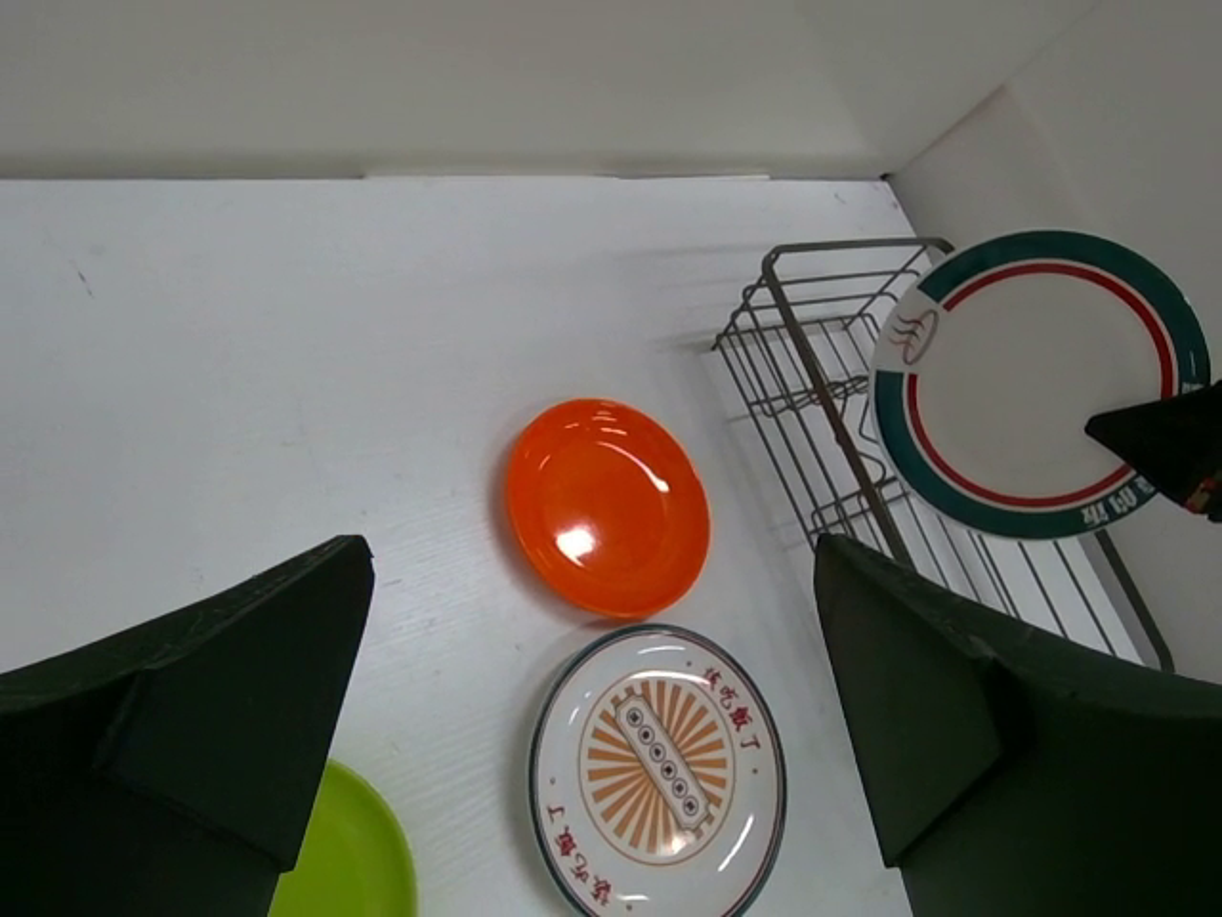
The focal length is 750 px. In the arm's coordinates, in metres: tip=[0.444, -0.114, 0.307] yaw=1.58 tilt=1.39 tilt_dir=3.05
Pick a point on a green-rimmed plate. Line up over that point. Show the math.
Green-rimmed plate: at (1033, 333)
Spot straight below the gripper: (335, 732)
Error right in the image ≈ 0.358 m
Error up in the image ≈ 0.240 m
Image right, in the arm's axes = (cos(yaw), sin(yaw)) = (cos(1.58), sin(1.58)) = (-0.009, 1.000)
Image up, in the arm's axes = (-sin(yaw), cos(yaw)) = (-1.000, -0.009)
Move = error right · image right + error up · image up = 0.358 · (-0.009, 1.000) + 0.240 · (-1.000, -0.009) = (-0.243, 0.356) m
Goal = tip + move = (0.444, -0.114) + (-0.243, 0.356) = (0.201, 0.242) m
Length of the move = √((-0.243)² + 0.356²) = 0.431 m
Already lined up (within 0.02 m)? 0.431 ≥ 0.02, so no
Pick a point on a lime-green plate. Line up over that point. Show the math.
Lime-green plate: at (354, 864)
Spot straight below the gripper: (335, 732)
Error right in the image ≈ 0.017 m
Error up in the image ≈ -0.059 m
Image right, in the arm's axes = (cos(yaw), sin(yaw)) = (cos(1.58), sin(1.58)) = (-0.009, 1.000)
Image up, in the arm's axes = (-sin(yaw), cos(yaw)) = (-1.000, -0.009)
Move = error right · image right + error up · image up = 0.017 · (-0.009, 1.000) + (-0.059) · (-1.000, -0.009) = (0.059, 0.018) m
Goal = tip + move = (0.444, -0.114) + (0.059, 0.018) = (0.503, -0.096) m
Length of the move = √(0.059² + 0.018²) = 0.062 m
Already lined up (within 0.02 m)? 0.062 ≥ 0.02, so no
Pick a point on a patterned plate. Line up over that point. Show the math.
Patterned plate: at (655, 749)
Spot straight below the gripper: (335, 732)
Error right in the image ≈ 0.190 m
Error up in the image ≈ 0.001 m
Image right, in the arm's axes = (cos(yaw), sin(yaw)) = (cos(1.58), sin(1.58)) = (-0.009, 1.000)
Image up, in the arm's axes = (-sin(yaw), cos(yaw)) = (-1.000, -0.009)
Move = error right · image right + error up · image up = 0.190 · (-0.009, 1.000) + 0.001 · (-1.000, -0.009) = (-0.003, 0.190) m
Goal = tip + move = (0.444, -0.114) + (-0.003, 0.190) = (0.441, 0.076) m
Length of the move = √((-0.003)² + 0.190²) = 0.190 m
Already lined up (within 0.02 m)? 0.190 ≥ 0.02, so no
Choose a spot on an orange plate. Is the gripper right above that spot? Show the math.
Orange plate: at (608, 507)
Spot straight below the gripper: (335, 732)
Error right in the image ≈ 0.151 m
Error up in the image ≈ 0.153 m
Image right, in the arm's axes = (cos(yaw), sin(yaw)) = (cos(1.58), sin(1.58)) = (-0.009, 1.000)
Image up, in the arm's axes = (-sin(yaw), cos(yaw)) = (-1.000, -0.009)
Move = error right · image right + error up · image up = 0.151 · (-0.009, 1.000) + 0.153 · (-1.000, -0.009) = (-0.154, 0.150) m
Goal = tip + move = (0.444, -0.114) + (-0.154, 0.150) = (0.290, 0.036) m
Length of the move = √((-0.154)² + 0.150²) = 0.215 m
Lined up (within 0.02 m)? 0.215 ≥ 0.02, so no
